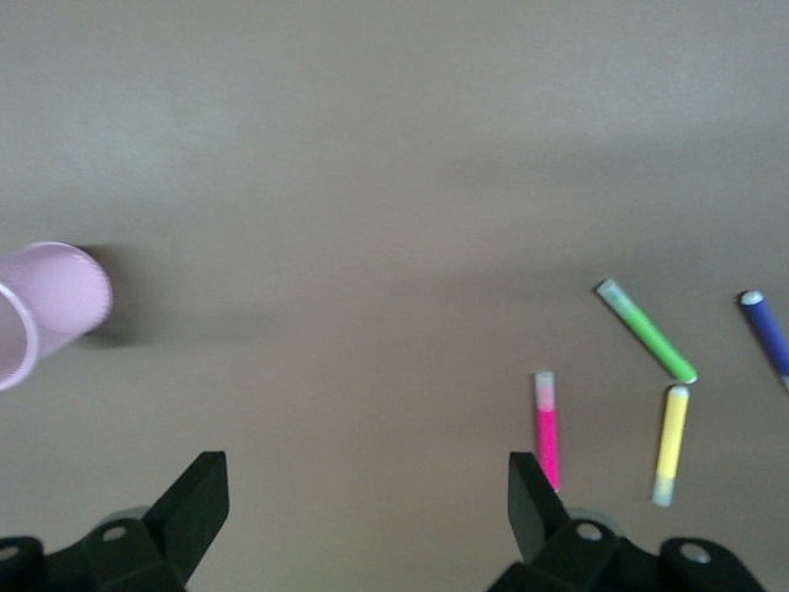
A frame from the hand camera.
[request] To keep a tool well away from the pink cup seen at <56, 290>, on which side of the blue marker seen at <755, 305> should it wait, left or right in the image?
[reply] right
[request] Would pushing the blue marker seen at <755, 305> away from the pink cup seen at <56, 290> send it rightward in this image?
[reply] yes
